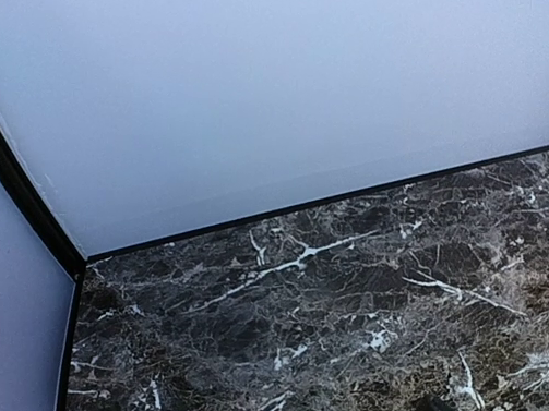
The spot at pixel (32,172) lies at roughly 48.5 cm from the camera.
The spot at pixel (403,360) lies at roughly 37.1 cm from the camera.
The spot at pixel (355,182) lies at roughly 60.9 cm from the camera.
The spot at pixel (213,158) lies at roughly 53.5 cm from the camera.
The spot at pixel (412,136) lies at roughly 57.1 cm from the camera.
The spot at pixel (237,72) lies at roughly 46.3 cm from the camera.
